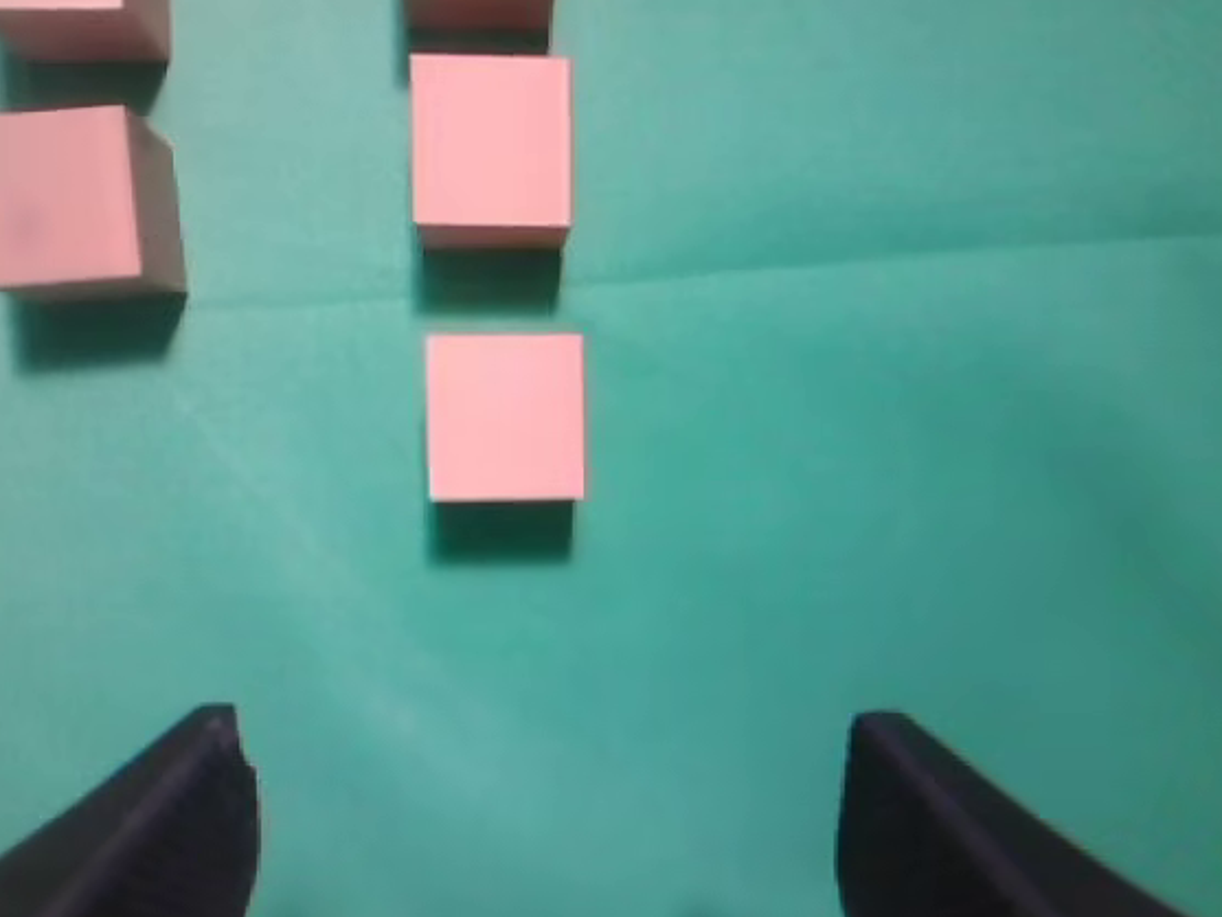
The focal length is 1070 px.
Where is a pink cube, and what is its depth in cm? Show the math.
Position in the image: (73, 189)
Edges: (67, 111), (80, 294)
Size in pixels = √((80 − 67)² + (294 − 111)²) = 183 px
Real size ≈ 3.3 cm
Distance = focal length × real size ÷ size in pixels = 1070 × 3.3 ÷ 183 = 19.3 cm
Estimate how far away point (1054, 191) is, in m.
0.239
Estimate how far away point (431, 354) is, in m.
0.202
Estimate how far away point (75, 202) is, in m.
0.197
